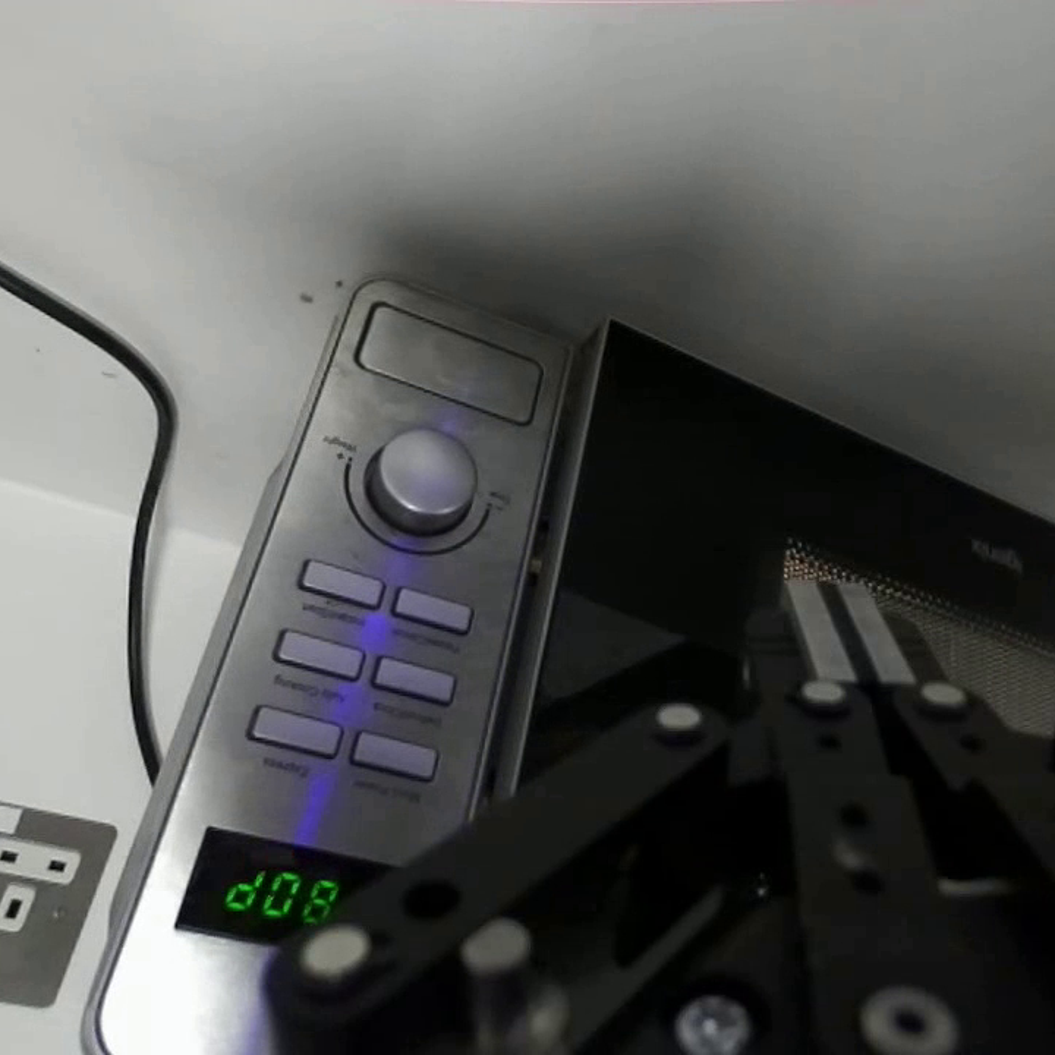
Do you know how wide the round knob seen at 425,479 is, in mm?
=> 32 millimetres.
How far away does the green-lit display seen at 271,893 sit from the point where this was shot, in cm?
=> 25.2 centimetres.
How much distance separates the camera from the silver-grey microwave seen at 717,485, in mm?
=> 339 millimetres.
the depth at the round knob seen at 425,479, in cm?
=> 30.1 centimetres.
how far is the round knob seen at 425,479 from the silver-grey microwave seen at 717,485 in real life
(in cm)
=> 9.9 centimetres.
